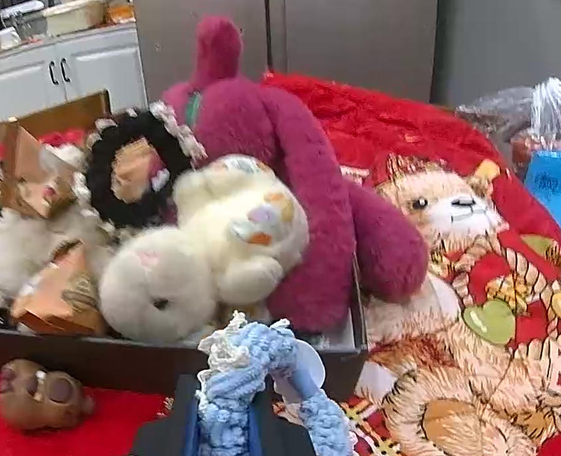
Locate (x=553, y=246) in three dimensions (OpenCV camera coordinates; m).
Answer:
(0.203, 0.007, 0.255)

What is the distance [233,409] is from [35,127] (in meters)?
0.66

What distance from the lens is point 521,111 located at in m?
0.48

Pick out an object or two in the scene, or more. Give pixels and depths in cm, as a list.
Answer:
- blue scrunchie (242, 391): 10.1 cm

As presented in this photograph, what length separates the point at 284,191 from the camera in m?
0.19

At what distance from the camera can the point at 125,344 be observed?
16.0cm

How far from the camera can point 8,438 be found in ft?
0.49

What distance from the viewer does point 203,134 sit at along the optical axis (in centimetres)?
22.1

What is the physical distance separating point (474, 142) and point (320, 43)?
84.5cm

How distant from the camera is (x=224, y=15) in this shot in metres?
1.08

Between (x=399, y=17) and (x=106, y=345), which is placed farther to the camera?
(x=399, y=17)

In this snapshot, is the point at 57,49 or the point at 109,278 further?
the point at 57,49

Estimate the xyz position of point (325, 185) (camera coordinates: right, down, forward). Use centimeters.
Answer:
(2.3, -2.2, 21.1)

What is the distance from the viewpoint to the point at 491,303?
0.23 m

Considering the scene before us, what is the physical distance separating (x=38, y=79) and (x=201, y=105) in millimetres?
1712

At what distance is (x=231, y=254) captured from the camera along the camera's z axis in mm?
175

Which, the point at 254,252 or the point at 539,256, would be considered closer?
the point at 254,252

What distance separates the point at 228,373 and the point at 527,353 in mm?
191
